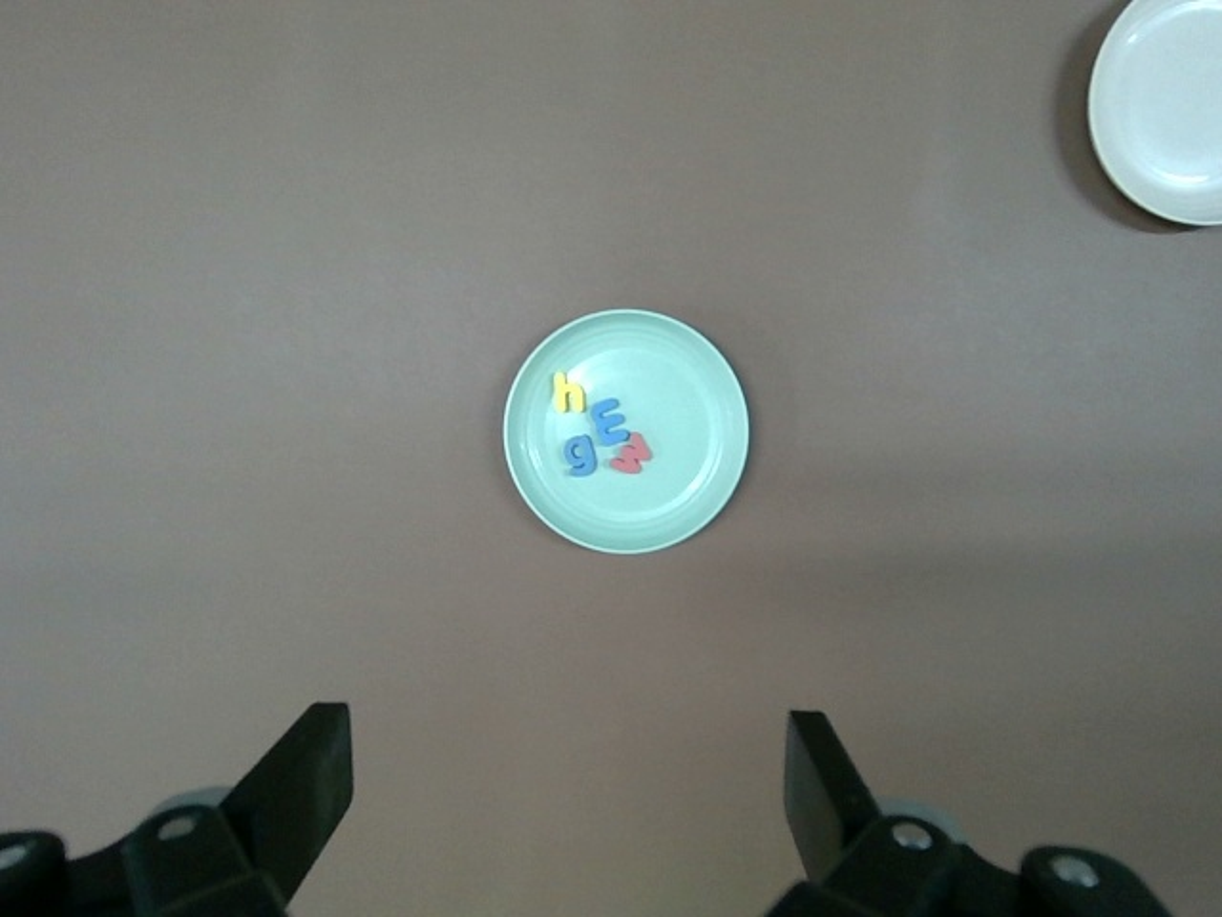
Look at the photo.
Question: the green plate, width
A. 14 in
B. 8 in
Answer: B.

Question: how far away is the green plate from the camera in this shot
A. 12 in
B. 24 in
Answer: B.

